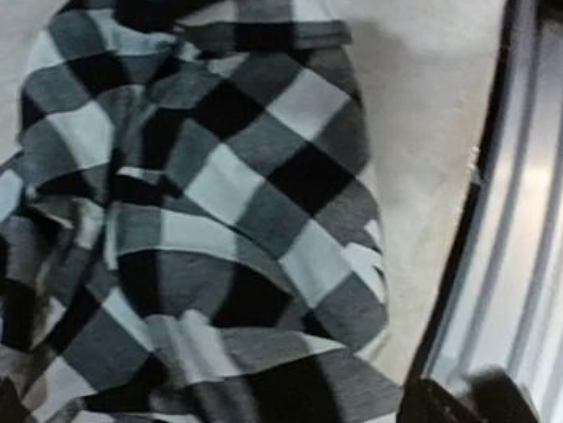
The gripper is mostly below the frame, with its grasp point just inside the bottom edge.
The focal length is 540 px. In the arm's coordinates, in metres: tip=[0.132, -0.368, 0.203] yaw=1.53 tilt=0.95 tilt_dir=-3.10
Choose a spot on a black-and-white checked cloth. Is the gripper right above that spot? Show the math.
Black-and-white checked cloth: at (167, 269)
Where the gripper would land: (247, 414)
Offset right in the picture ≈ -0.039 m
Offset up in the picture ≈ 0.073 m
Picture right, in the arm's axes = (cos(yaw), sin(yaw)) = (cos(1.53), sin(1.53)) = (0.041, 0.999)
Picture up, in the arm's axes = (-sin(yaw), cos(yaw)) = (-0.999, 0.041)
Move = offset right × picture right + offset up × picture up = -0.039 × (0.041, 0.999) + 0.073 × (-0.999, 0.041) = (-0.075, -0.036) m
Target = tip + move = (0.132, -0.368) + (-0.075, -0.036) = (0.057, -0.404) m
Distance to move = √((-0.075)² + (-0.036)²) = 0.083 m
Lined up (within 0.02 m)? 0.083 ≥ 0.02, so no
